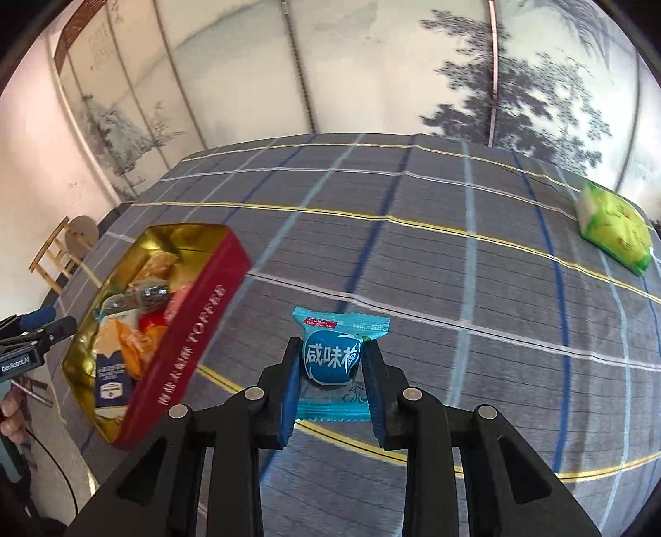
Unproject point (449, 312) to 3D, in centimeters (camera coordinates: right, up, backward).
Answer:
(9.6, -2.6, -19.0)

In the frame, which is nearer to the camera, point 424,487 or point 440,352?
point 424,487

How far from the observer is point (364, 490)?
0.120 metres

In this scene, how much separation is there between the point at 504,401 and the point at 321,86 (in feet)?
2.437

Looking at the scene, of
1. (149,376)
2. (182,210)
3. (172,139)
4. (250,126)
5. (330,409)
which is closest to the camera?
(330,409)

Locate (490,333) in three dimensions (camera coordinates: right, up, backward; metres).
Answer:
(0.127, -0.042, -0.171)

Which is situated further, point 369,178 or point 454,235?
point 369,178

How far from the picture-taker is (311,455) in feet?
0.461

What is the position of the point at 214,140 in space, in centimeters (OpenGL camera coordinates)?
(-44.9, 53.6, -79.5)

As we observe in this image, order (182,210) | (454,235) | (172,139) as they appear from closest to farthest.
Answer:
1. (454,235)
2. (182,210)
3. (172,139)

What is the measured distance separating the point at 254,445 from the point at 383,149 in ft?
1.474

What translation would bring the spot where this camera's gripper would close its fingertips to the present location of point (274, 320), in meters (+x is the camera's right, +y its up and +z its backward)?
(-0.050, 0.001, -0.085)

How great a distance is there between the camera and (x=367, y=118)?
57.1 cm

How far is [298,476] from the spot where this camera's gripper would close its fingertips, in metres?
0.097

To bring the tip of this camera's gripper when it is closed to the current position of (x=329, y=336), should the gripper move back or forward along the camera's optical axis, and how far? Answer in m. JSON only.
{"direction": "back", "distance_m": 0.024}

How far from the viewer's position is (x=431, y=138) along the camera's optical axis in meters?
0.408

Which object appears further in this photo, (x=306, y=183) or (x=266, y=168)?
(x=266, y=168)

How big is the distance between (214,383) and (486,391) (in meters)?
0.213

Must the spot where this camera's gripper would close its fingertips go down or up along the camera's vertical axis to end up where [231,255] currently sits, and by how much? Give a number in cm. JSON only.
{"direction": "up", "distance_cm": 6.0}

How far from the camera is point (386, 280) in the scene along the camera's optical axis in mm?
221

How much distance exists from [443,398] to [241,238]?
0.274 metres

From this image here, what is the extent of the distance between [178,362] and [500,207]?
38.4cm

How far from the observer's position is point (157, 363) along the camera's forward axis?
0.503 ft

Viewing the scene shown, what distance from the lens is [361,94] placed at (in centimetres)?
52.1

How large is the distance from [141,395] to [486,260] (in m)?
0.322

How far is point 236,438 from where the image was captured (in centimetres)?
5.4

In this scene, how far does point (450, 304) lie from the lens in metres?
0.194
